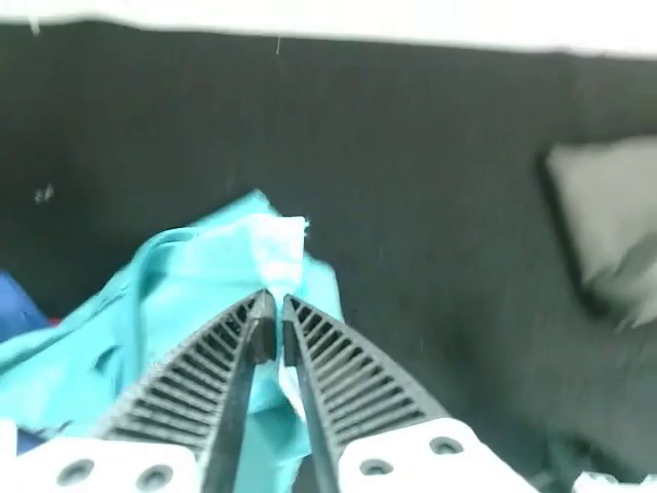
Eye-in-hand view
<question>Does the point at (431, 172) or the point at (277, 142) sit farther from the camera?</question>
<answer>The point at (277, 142)</answer>
<question>What depth would a depth sensor at the camera report for the point at (622, 179), in cm? No need to be exact.</question>
<answer>Approximately 33 centimetres</answer>
<question>Measure how far the point at (277, 142) and the point at (622, 179) are from each other. Give it in cm. No need to be exact.</question>
<answer>Approximately 29 centimetres</answer>
<question>Is it the point at (464, 16) or the point at (583, 130) that's farther from the camera?</question>
<answer>The point at (464, 16)</answer>
<question>From where the camera stands, is the point at (622, 236) or the point at (489, 86) closer?</question>
<answer>The point at (622, 236)</answer>
